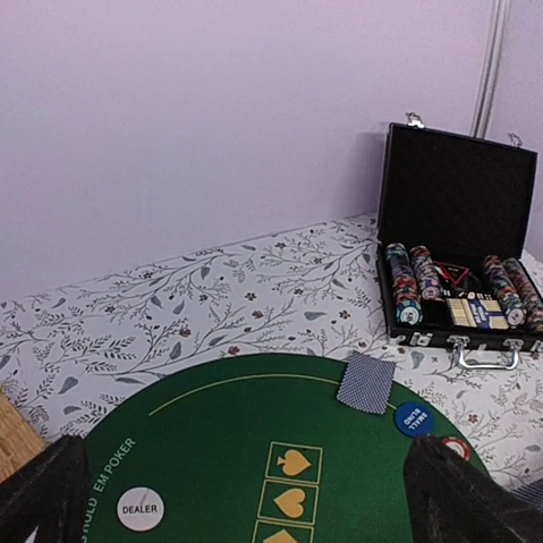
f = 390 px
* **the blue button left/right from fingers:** 0.191m to the right
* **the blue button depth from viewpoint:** 0.398m
